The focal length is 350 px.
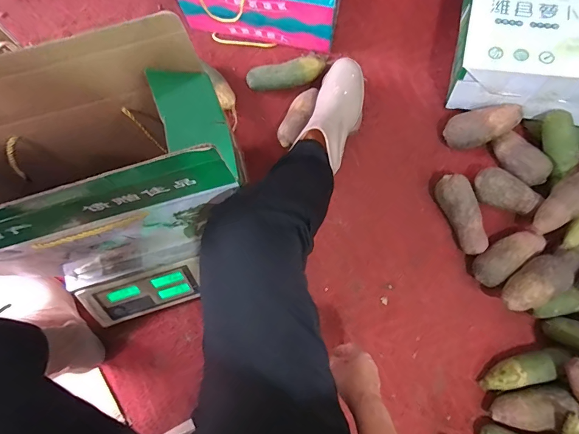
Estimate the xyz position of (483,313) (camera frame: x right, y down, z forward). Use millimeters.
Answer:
(390, 194, 680)

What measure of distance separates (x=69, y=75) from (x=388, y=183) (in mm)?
582

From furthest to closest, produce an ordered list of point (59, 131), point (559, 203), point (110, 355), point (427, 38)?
point (427, 38)
point (110, 355)
point (559, 203)
point (59, 131)

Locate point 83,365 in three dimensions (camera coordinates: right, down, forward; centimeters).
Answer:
(-36.8, 26.8, 65.5)

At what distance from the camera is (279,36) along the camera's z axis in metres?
0.809

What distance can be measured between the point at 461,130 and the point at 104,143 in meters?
0.649

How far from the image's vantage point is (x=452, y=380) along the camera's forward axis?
66.7 centimetres

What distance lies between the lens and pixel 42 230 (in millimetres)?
375

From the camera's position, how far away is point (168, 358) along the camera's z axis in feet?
2.356

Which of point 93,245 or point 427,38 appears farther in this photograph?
point 427,38

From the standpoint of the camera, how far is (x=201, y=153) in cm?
30.8

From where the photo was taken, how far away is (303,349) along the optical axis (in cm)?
40.8

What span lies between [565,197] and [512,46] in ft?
0.990

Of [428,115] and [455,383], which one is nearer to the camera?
[455,383]

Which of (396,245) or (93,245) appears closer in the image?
(93,245)

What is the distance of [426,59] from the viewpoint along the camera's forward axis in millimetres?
801

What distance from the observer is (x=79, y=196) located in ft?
1.032

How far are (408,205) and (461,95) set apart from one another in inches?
10.24

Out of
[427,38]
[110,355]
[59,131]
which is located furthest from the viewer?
[427,38]

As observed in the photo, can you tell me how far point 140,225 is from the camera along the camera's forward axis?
18.53 inches

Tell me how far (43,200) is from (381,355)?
62.7 cm

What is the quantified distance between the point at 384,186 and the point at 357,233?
117mm

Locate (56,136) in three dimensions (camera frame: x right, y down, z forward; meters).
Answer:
(-0.292, -0.102, 0.462)
